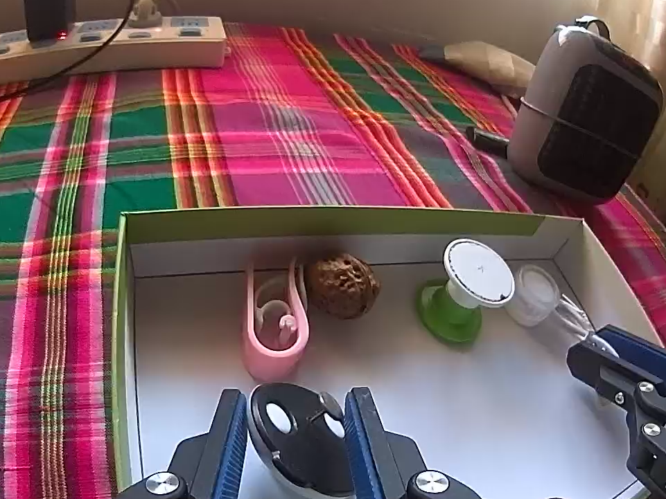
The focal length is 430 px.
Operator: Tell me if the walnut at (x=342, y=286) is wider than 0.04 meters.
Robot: no
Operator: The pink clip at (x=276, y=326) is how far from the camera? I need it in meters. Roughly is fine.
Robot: 0.15 meters
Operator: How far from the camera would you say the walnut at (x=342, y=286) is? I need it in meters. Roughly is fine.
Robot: 0.15 meters
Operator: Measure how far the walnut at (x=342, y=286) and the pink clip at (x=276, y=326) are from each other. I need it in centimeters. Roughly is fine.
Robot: 3 centimeters
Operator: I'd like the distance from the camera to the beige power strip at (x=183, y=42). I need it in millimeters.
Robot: 285 millimeters
